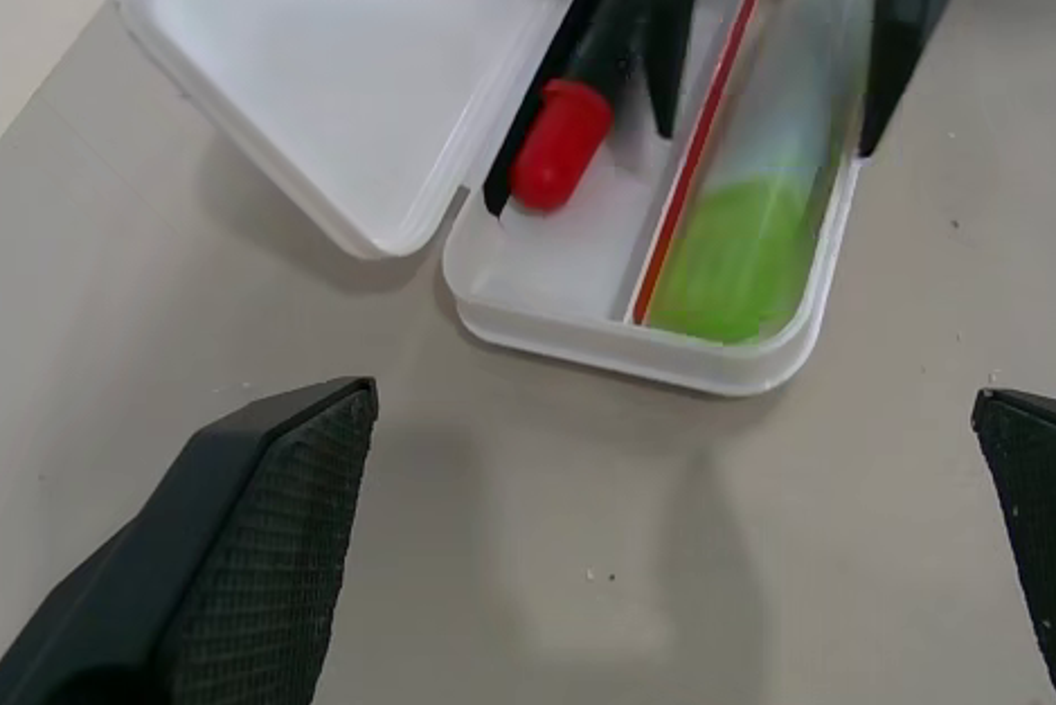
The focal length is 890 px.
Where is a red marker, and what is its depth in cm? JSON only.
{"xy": [566, 145], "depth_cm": 22.8}
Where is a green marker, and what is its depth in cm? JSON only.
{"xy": [762, 192], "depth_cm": 21.0}
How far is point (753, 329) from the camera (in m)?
0.197
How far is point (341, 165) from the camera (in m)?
0.192
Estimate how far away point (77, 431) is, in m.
0.231
